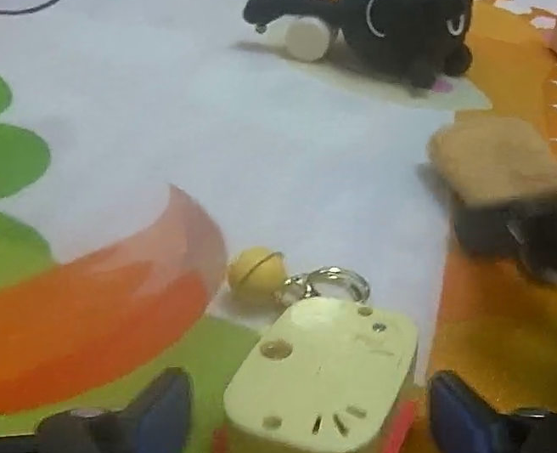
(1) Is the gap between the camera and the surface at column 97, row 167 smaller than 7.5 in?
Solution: No.
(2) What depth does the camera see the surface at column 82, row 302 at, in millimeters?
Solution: 202 mm.
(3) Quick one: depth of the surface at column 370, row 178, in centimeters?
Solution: 27.3 cm.
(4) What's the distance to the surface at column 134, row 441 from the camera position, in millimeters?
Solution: 98 mm.
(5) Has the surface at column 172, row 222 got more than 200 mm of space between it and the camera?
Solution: Yes.
